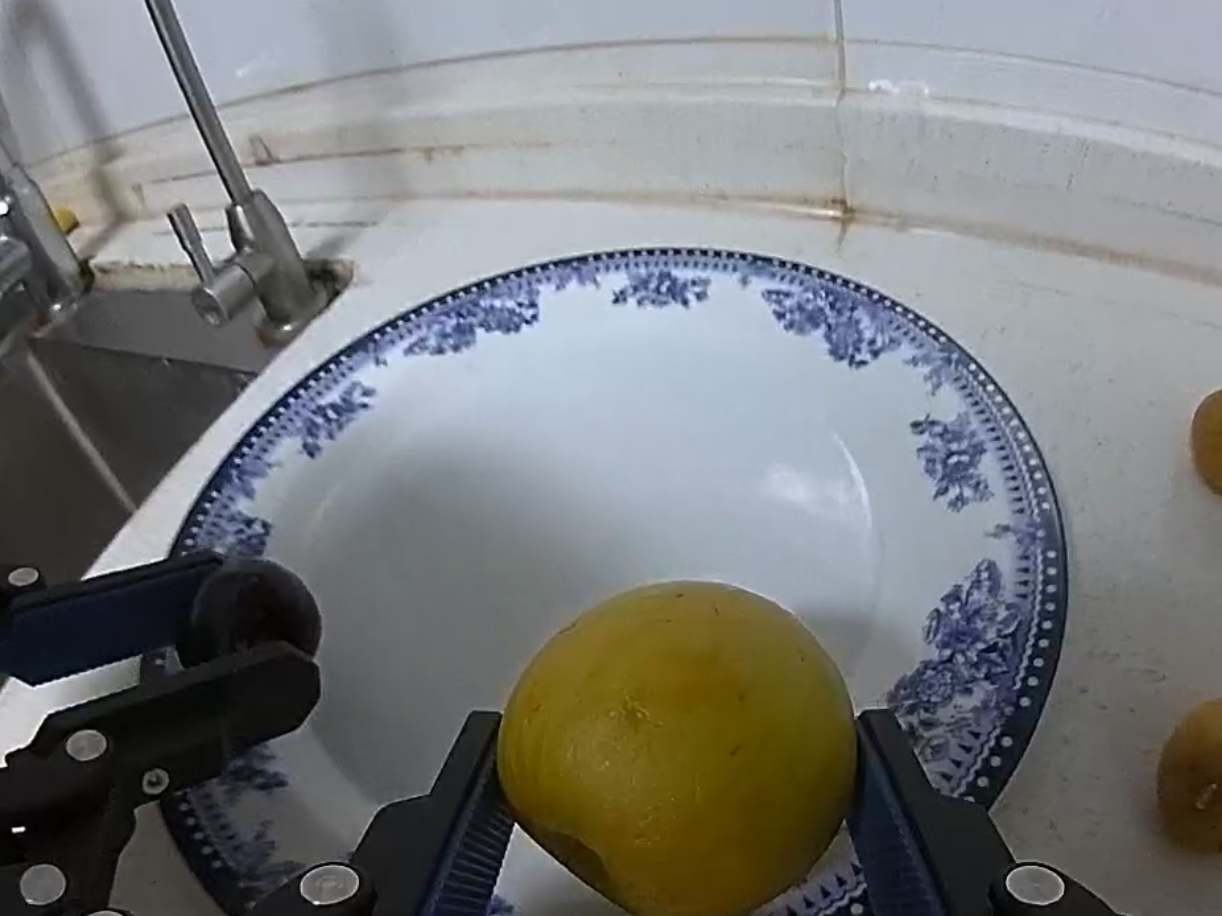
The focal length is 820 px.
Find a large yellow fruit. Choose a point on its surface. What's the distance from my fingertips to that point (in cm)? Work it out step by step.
Where the fingertips would meet: at (686, 733), depth ≈ 12.9 cm
Large yellow fruit: at (678, 754), depth ≈ 9.3 cm
Ahead = object depth - fingertip depth = 9.3 - 12.9 = -3.6 cm
Right of the fingertips ≈ -0.1 cm
Down from the fingertips ≈ -0.8 cm
Total distance = sqrt(ahead^2 + right^2 + down^2) = sqrt((-3.6)^2 + (-0.1)^2 + (-0.8)^2) = 3.7 cm
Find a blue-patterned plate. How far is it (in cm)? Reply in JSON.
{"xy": [553, 438], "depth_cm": 20.9}
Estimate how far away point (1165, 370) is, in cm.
20.2
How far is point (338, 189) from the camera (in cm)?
36.1
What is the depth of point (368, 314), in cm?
28.2
